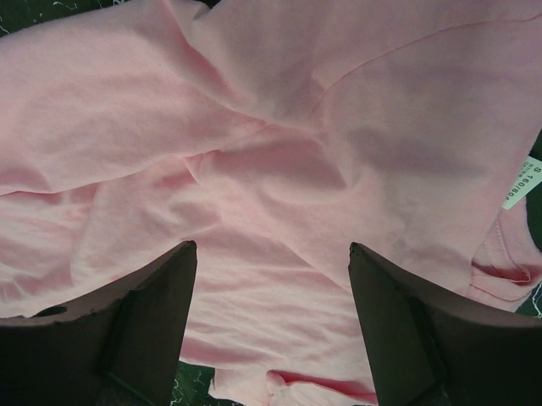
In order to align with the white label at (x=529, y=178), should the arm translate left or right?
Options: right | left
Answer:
right
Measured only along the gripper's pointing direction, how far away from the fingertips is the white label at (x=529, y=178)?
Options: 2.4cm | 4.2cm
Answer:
4.2cm
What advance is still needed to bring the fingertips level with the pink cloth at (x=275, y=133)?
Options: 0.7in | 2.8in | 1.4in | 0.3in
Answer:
2.8in
